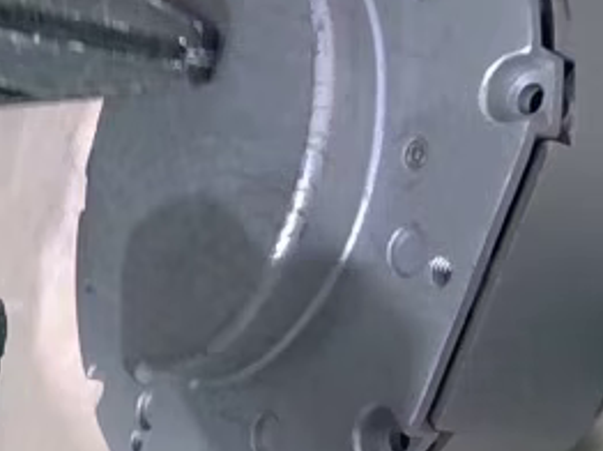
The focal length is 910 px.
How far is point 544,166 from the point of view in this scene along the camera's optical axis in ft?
0.262

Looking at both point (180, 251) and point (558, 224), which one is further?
point (180, 251)

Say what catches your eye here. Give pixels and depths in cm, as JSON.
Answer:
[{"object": "motor housing", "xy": [590, 263], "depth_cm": 8.8}]

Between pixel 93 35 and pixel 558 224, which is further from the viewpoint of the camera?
pixel 93 35

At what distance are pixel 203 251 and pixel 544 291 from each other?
0.044 m

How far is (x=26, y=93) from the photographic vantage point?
122 millimetres

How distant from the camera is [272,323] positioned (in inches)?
4.00

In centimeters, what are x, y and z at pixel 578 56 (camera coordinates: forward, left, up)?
(8.2, -2.4, 1.5)

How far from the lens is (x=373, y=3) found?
0.337 feet

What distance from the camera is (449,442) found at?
8.7cm

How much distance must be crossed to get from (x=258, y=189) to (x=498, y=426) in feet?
0.120

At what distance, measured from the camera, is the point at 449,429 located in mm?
85

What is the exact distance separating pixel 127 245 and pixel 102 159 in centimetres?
1.7

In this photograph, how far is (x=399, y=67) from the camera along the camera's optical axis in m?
0.091

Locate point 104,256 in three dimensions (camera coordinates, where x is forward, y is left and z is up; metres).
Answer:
(0.133, 0.029, -0.005)

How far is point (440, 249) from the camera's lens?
0.271 feet
